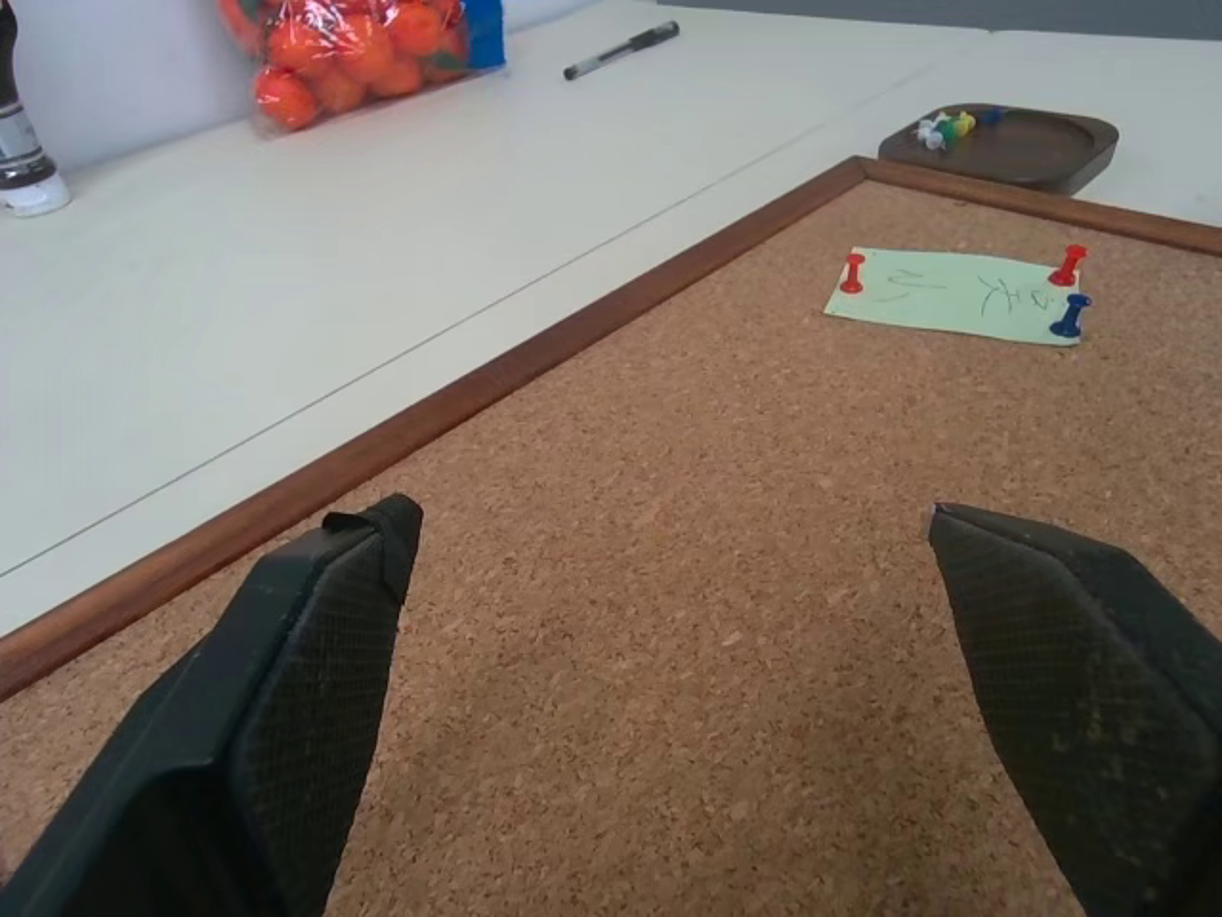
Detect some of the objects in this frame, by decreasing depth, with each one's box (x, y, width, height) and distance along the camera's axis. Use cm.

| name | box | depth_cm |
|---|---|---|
| black pen | [563, 21, 117, 59] | 61.1 |
| bag of oranges | [218, 0, 286, 130] | 50.4 |
| black bottle | [0, 0, 71, 216] | 44.1 |
| dark wooden tray | [878, 103, 241, 92] | 34.0 |
| red push pin | [1048, 245, 38, 42] | 24.8 |
| green paper note | [825, 248, 256, 98] | 24.5 |
| blue push pin | [1050, 292, 42, 46] | 22.5 |
| cork board | [0, 181, 1222, 736] | 15.9 |

